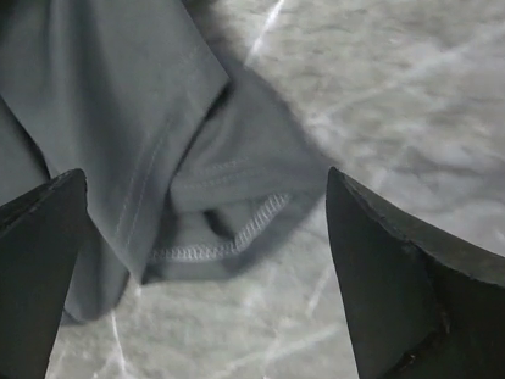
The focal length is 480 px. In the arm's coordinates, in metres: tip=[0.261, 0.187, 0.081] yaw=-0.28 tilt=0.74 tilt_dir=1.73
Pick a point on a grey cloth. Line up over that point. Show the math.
Grey cloth: at (17, 44)
Spot straight below the gripper: (268, 133)
Offset right in the image ≈ -0.101 m
Offset up in the image ≈ 0.040 m
Image right, in the arm's axes = (cos(yaw), sin(yaw)) = (cos(-0.28), sin(-0.28)) = (0.961, -0.276)
Image up, in the arm's axes = (-sin(yaw), cos(yaw)) = (0.276, 0.961)
Move = offset right × image right + offset up × image up = -0.101 × (0.961, -0.276) + 0.040 × (0.276, 0.961) = (-0.086, 0.066) m
Target = tip + move = (0.261, 0.187) + (-0.086, 0.066) = (0.175, 0.253) m
Length of the move = √((-0.086)² + 0.066²) = 0.108 m
Lined up before the move (within 0.02 m)? 0.108 ≥ 0.02, so no
